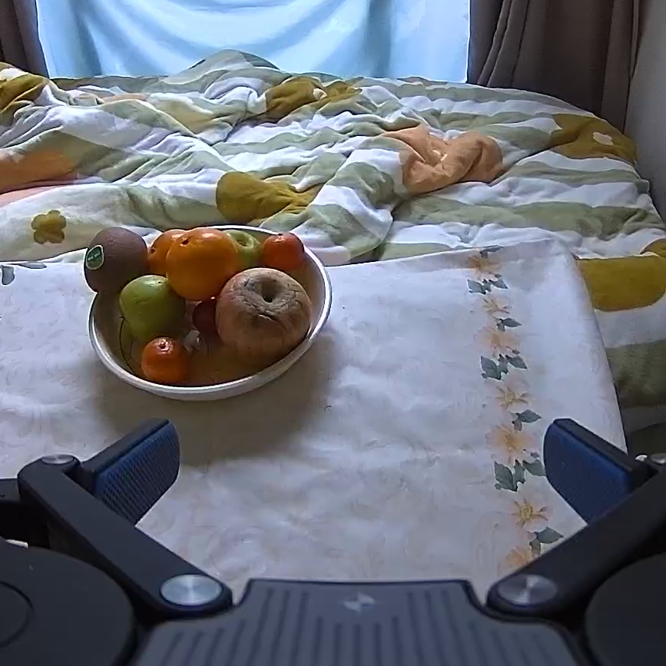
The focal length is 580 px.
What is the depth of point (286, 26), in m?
1.497
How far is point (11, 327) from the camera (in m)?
0.457
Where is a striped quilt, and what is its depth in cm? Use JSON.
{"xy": [10, 168], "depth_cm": 93.1}
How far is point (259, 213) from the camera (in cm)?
87.2
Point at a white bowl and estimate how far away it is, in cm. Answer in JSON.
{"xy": [104, 313], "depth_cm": 43.3}
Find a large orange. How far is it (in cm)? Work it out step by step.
Position in the image: (202, 258)
Edges: (173, 290), (227, 234)
Apparent size = √((227 - 173)² + (290 - 234)²) = 78 px
Physical size ≈ 5.7 cm
Distance = focal length · physical size / apparent size = 580 · 5.7 / 78 = 42.4 cm
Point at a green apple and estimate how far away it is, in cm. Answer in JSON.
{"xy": [150, 306], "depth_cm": 41.2}
